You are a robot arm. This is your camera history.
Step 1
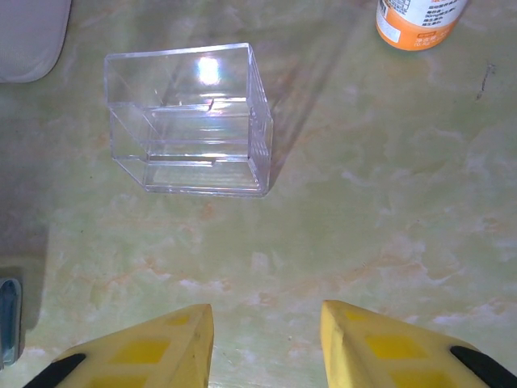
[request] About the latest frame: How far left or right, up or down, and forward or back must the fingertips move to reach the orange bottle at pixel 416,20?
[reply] Right by 92 millimetres, up by 89 millimetres, forward by 145 millimetres
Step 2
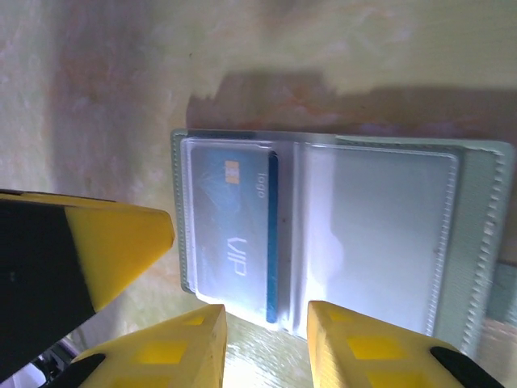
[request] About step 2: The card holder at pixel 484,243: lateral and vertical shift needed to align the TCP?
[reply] Right by 73 millimetres, up by 14 millimetres
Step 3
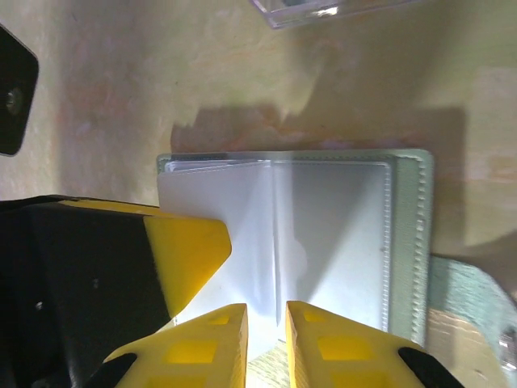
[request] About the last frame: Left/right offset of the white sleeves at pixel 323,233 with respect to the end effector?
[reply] Right by 26 millimetres
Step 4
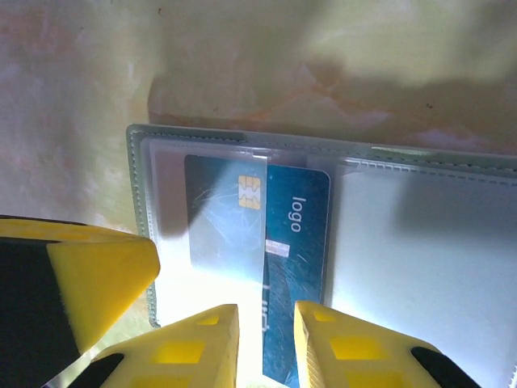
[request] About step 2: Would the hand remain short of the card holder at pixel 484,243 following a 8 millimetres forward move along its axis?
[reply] Yes
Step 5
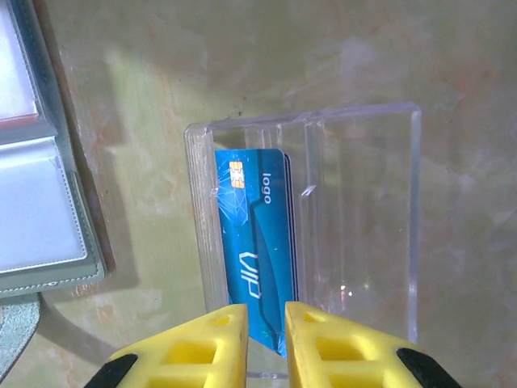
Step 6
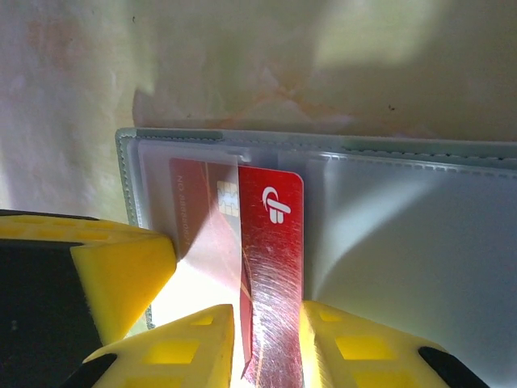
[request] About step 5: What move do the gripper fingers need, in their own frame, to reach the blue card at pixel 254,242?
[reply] Left by 5 millimetres, up by 1 millimetre, forward by 39 millimetres
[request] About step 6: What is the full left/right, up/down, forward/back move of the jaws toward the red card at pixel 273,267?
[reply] Right by 2 millimetres, up by 11 millimetres, forward by 9 millimetres
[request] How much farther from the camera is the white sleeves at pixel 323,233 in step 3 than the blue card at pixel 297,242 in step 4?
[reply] 38 millimetres
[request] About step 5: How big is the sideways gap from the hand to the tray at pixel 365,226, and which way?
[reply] Right by 53 millimetres
